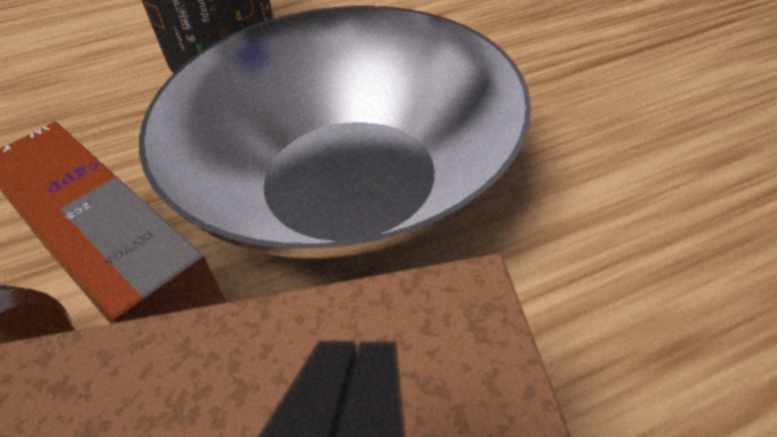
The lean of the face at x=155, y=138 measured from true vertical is 22 degrees.
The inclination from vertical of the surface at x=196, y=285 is 0 degrees.
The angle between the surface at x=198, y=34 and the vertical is 0 degrees.
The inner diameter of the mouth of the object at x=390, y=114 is 17 cm.
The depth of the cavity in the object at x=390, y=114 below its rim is 5 cm.
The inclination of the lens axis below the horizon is 48 degrees.
